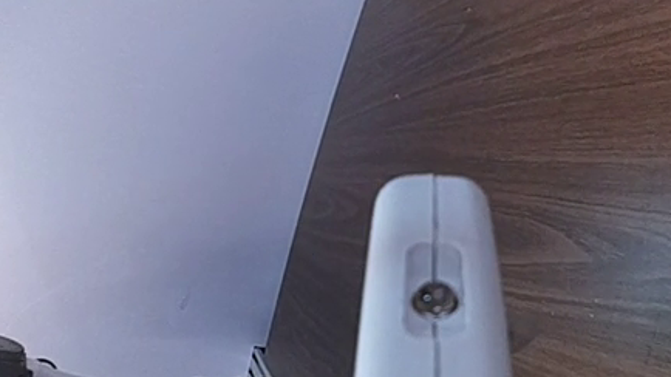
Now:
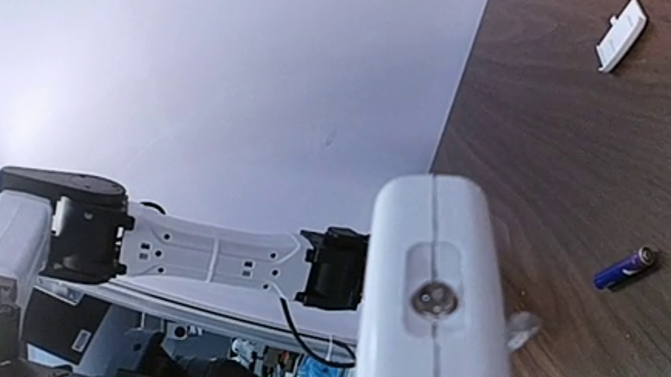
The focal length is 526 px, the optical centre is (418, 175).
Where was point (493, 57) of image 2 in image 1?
[315, 232]
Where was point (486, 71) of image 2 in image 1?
[309, 244]
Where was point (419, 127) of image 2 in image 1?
[259, 291]
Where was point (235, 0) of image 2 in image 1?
[99, 183]
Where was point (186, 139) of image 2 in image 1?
[59, 305]
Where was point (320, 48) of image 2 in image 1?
[172, 226]
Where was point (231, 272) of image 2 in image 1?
out of view
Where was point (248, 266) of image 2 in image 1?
out of view
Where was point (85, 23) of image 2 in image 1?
out of view
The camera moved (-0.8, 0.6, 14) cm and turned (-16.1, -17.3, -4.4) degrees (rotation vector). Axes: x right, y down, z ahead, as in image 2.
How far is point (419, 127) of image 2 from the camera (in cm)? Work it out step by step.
Match in image 1: (259, 291)
Lens distortion: too large to triangulate
Estimated depth ≈ 76.6 cm
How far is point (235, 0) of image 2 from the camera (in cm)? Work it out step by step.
Match in image 1: (99, 183)
Lens distortion: too large to triangulate
Estimated depth ≈ 68.1 cm
